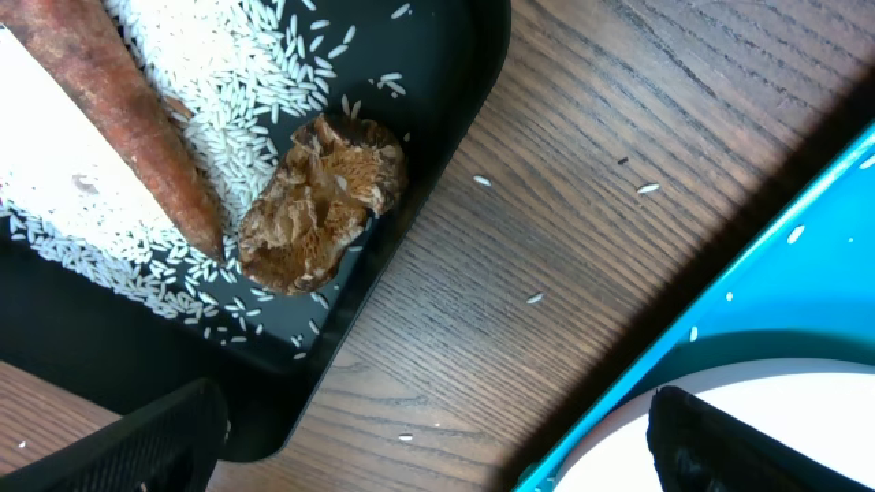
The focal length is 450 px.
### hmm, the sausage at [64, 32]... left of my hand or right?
Easy: left.

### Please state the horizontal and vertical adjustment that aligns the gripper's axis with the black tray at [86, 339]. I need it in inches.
Shift 5.4 inches to the left and 1.4 inches down.

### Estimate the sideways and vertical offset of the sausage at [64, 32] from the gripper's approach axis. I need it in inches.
In gripper coordinates, pointing the fingers straight at the sausage at [64, 32] calls for a shift of 4.2 inches to the left and 2.8 inches up.

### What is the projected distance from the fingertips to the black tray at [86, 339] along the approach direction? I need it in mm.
68 millimetres forward.

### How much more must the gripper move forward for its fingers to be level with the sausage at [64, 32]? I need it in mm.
Looks like 70 millimetres.

